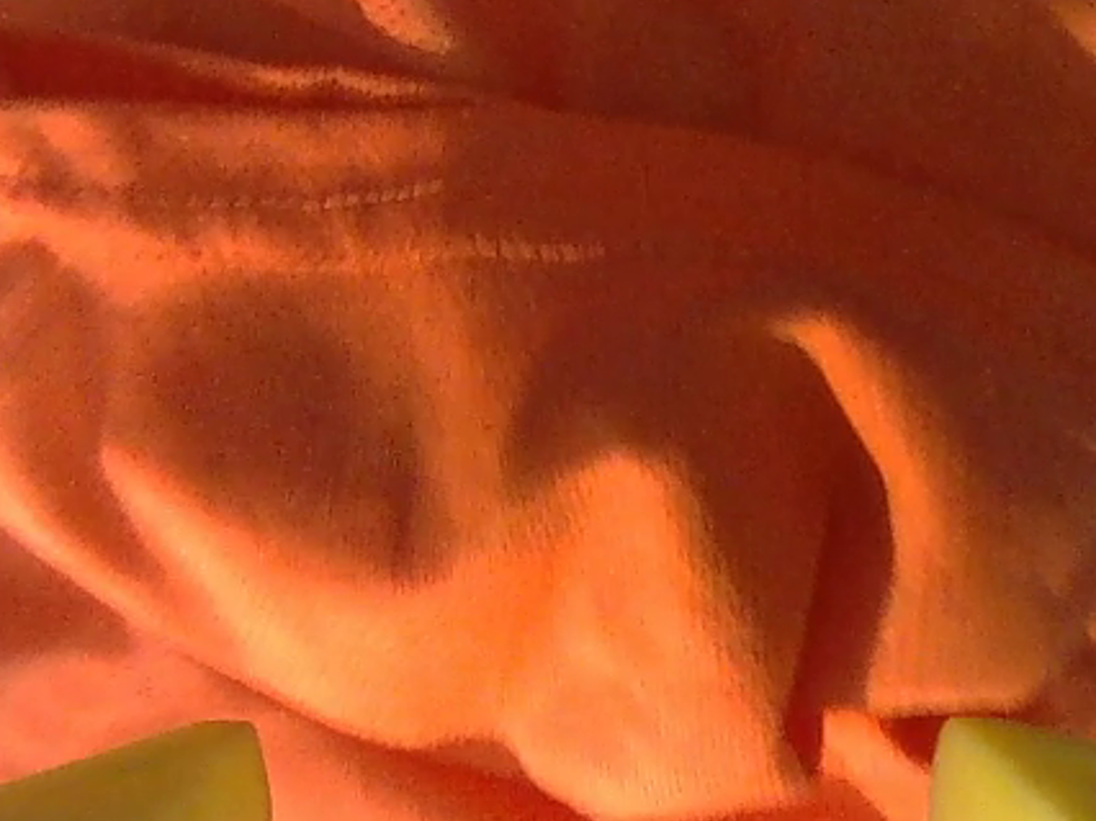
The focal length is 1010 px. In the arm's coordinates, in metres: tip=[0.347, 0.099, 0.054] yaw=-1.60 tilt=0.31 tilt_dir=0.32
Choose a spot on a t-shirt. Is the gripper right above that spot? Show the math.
T-shirt: pixel (605, 544)
Where the gripper would land: (614, 688)
Gap right in the picture ≈ 0.000 m
Gap up in the picture ≈ 0.017 m
Picture right, in the arm's axes = (cos(yaw), sin(yaw)) = (cos(-1.60), sin(-1.60)) = (-0.029, -1.000)
Picture up, in the arm's axes = (-sin(yaw), cos(yaw)) = (1.000, -0.029)
Move = gap right × picture right + gap up × picture up = 0.000 × (-0.029, -1.000) + 0.017 × (1.000, -0.029) = (0.017, 0.000) m
Target = tip + move = (0.347, 0.099) + (0.017, 0.000) = (0.364, 0.099) m
Distance to move = √(0.017² + 0.000²) = 0.017 m
Lined up (within 0.02 m)? 0.017 < 0.02, so yes
